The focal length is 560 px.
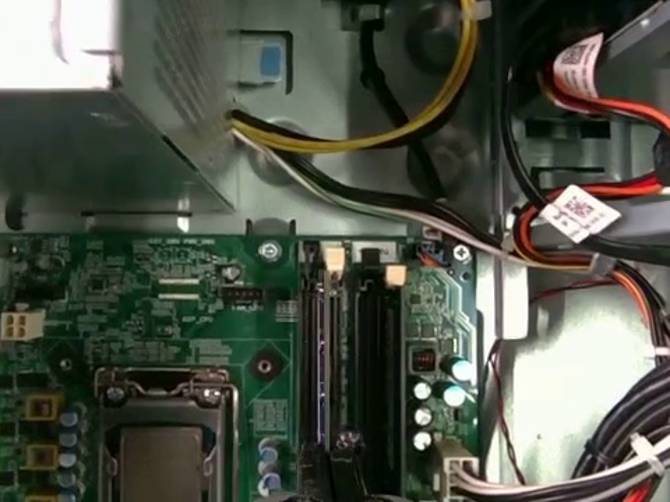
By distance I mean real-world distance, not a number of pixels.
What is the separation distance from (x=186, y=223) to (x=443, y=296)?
10.3 cm

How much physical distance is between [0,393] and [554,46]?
225 mm

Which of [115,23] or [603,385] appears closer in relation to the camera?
[115,23]

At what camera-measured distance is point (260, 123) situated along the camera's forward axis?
195 millimetres

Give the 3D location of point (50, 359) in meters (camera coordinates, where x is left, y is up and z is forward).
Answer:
(0.108, -0.041, 0.201)

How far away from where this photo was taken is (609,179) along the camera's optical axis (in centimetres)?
22.5

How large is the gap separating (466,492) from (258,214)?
125 mm

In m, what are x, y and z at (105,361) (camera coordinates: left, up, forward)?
(0.087, -0.042, 0.203)

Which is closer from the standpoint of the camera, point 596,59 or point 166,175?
point 166,175

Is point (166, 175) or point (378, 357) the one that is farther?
point (378, 357)

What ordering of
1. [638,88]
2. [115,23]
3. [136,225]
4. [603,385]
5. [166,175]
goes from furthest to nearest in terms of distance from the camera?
1. [603,385]
2. [136,225]
3. [638,88]
4. [166,175]
5. [115,23]

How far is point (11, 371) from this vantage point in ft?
0.656

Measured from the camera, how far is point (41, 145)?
0.098 metres

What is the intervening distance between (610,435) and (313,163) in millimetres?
138

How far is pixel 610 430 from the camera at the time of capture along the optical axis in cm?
17.2

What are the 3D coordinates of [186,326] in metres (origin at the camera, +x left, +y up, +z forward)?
(0.056, -0.029, 0.206)

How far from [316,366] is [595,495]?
0.316 feet

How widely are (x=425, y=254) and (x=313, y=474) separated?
0.098 metres

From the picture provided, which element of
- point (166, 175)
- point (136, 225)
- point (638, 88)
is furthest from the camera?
point (136, 225)

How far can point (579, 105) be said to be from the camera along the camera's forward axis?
0.161 meters

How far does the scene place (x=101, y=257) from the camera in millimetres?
205

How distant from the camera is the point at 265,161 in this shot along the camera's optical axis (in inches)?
8.70

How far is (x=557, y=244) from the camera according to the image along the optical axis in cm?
18.7
